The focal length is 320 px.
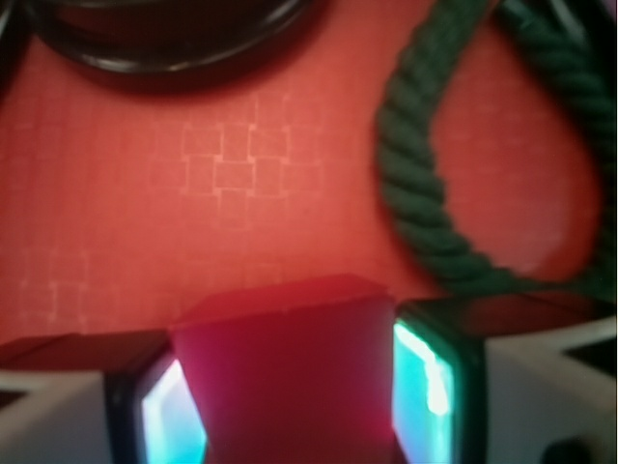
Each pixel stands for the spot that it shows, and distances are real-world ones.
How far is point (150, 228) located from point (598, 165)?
0.402 ft

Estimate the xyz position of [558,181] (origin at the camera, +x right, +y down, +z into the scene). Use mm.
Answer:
(72, -15, 81)

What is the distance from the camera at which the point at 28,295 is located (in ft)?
0.241

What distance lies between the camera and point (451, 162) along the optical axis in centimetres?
7.9

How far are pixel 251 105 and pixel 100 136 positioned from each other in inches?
1.50

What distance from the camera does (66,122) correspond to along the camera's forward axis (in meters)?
0.076

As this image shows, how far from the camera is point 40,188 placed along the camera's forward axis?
0.246 ft

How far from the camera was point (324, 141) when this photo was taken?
0.258 feet

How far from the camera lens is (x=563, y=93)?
78mm

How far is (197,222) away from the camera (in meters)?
0.076

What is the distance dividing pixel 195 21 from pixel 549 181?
0.312ft

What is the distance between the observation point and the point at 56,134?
0.249 ft

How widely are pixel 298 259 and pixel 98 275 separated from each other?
0.048m

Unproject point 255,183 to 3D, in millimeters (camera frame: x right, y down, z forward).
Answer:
(-9, -13, 77)

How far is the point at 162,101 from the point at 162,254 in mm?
38

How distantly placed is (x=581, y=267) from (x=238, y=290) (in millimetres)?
91

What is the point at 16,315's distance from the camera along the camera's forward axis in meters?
0.073

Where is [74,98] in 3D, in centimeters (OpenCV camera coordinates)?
(-5.6, -3.5, 7.7)
